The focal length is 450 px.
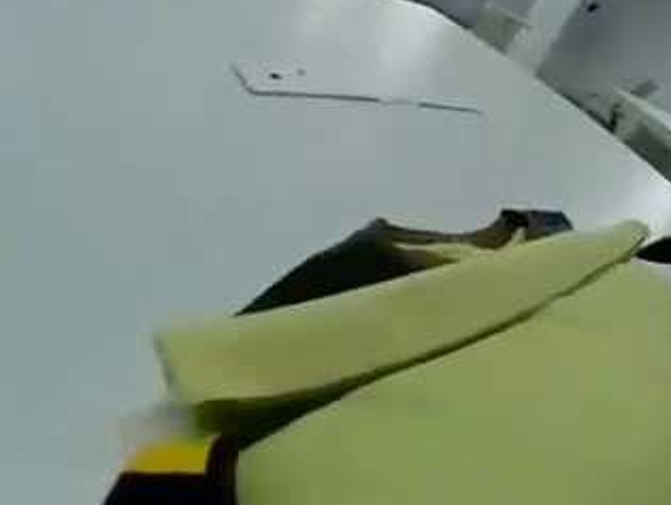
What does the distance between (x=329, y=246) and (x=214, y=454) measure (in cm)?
14.1

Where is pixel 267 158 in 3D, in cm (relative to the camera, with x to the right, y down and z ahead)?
(-4.3, -5.6, 26.9)

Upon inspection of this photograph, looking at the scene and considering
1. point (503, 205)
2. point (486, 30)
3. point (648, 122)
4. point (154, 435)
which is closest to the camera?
point (154, 435)

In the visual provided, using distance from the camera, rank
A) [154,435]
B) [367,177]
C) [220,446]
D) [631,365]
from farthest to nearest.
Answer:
1. [367,177]
2. [631,365]
3. [154,435]
4. [220,446]

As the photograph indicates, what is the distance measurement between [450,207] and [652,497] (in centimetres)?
21.9

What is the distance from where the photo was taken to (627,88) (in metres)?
3.929

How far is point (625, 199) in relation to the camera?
462 millimetres

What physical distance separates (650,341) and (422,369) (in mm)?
182

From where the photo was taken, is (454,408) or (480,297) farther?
(480,297)

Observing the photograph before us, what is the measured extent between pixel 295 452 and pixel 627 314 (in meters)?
0.241

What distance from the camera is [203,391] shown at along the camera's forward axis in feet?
0.444

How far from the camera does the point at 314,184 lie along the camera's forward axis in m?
0.265

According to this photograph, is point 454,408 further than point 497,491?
Yes

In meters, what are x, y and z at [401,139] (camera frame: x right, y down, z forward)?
(0.051, -0.091, 0.352)

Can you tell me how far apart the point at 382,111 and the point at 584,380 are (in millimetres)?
283

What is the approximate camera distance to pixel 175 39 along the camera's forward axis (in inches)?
14.43

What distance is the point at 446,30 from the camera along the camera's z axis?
0.861 meters

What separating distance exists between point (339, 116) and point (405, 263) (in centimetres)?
17.4

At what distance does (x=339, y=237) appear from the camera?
0.775 feet

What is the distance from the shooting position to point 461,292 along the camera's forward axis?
0.677 feet

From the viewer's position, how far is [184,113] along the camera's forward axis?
10.93 inches

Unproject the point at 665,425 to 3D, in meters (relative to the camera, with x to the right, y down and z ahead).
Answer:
(0.176, 0.099, 0.185)

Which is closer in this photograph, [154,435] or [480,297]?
[154,435]
